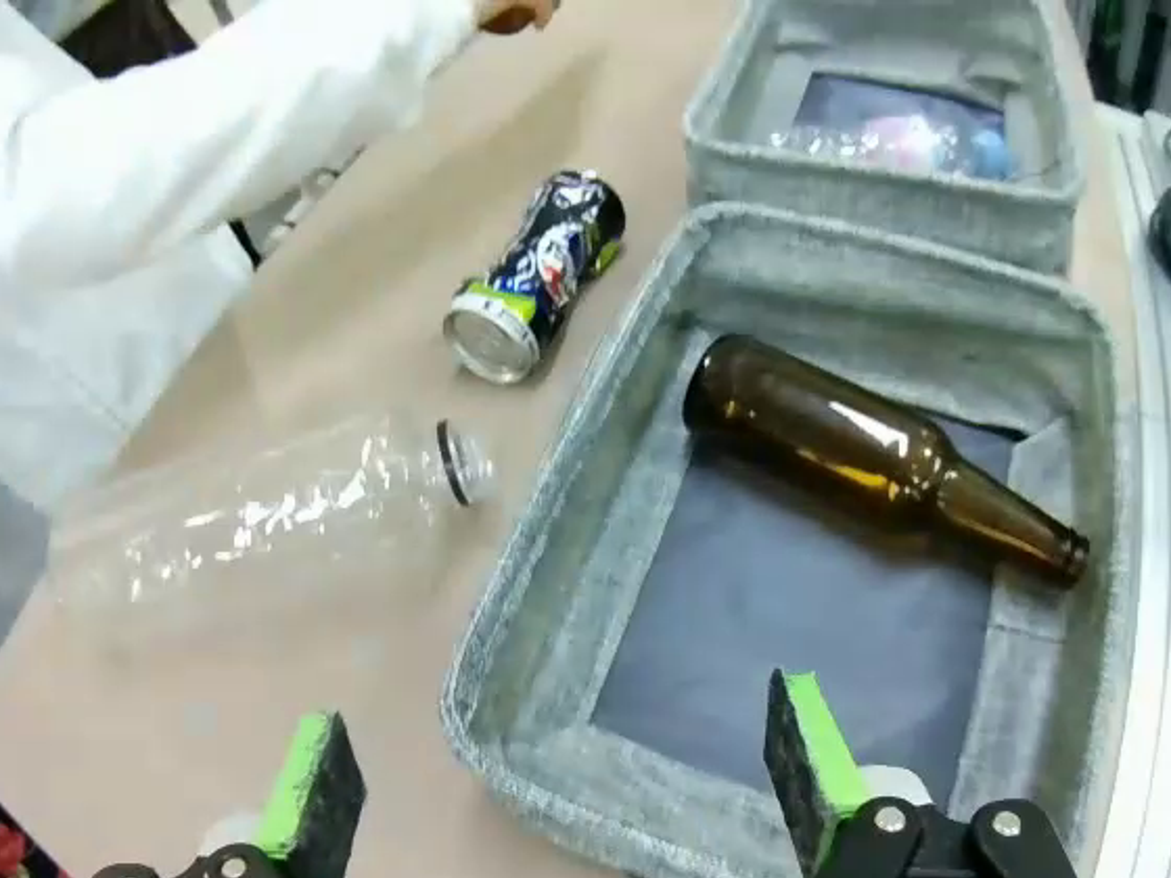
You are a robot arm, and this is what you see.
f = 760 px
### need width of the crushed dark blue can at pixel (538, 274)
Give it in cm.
The crushed dark blue can at pixel (538, 274) measures 5 cm across.

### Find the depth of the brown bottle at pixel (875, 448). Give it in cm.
The brown bottle at pixel (875, 448) is at a depth of 30 cm.

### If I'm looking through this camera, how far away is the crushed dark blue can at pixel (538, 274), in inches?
The distance between the lens and the crushed dark blue can at pixel (538, 274) is 16 in.

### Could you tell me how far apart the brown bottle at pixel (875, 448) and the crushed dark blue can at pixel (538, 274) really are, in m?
In the real scene, the brown bottle at pixel (875, 448) and the crushed dark blue can at pixel (538, 274) are separated by 0.20 m, point to point.

